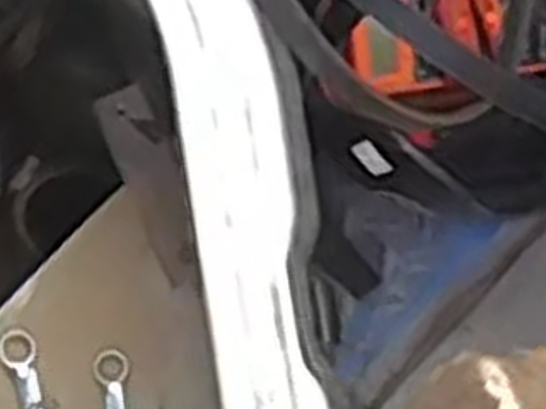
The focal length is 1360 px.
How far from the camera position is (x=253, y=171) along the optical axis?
56.7 centimetres

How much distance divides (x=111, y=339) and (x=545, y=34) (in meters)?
0.30

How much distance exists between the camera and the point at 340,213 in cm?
80.7

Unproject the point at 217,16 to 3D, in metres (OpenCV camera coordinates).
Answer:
(-0.024, -0.080, 0.581)

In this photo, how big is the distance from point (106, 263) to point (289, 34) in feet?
0.84

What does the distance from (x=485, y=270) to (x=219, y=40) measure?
288mm

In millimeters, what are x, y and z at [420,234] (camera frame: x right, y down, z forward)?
(86, 18, 807)

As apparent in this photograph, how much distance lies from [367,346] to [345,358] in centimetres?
1.5

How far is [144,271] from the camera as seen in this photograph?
0.78 m

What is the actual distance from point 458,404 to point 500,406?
0.01 m

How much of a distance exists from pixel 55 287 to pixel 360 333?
179mm

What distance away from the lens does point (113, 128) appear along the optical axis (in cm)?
80.4

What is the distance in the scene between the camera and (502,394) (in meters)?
0.42

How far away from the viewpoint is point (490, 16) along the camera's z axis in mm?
759

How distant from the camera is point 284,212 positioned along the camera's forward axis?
563 millimetres

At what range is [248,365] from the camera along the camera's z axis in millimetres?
555

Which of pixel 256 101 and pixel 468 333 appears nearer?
pixel 256 101

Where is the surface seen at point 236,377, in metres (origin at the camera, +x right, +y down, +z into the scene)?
(-0.015, 0.071, 0.555)

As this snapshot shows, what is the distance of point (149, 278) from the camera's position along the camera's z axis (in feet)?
2.57
